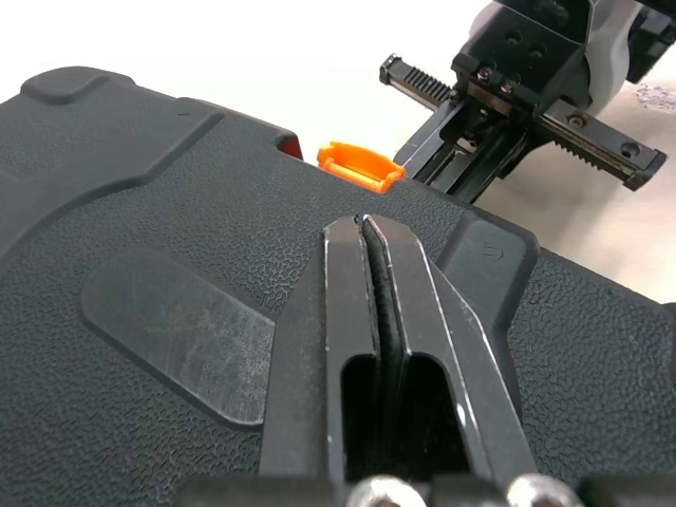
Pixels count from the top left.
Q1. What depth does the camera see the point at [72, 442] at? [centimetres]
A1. approximately 9 cm

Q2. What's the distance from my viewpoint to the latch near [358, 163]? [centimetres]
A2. approximately 14 cm

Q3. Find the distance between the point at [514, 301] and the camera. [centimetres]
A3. approximately 11 cm

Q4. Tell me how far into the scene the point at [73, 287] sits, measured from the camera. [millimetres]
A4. approximately 113 mm

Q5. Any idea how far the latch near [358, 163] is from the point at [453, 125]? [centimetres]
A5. approximately 5 cm

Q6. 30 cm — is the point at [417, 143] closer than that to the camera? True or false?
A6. true

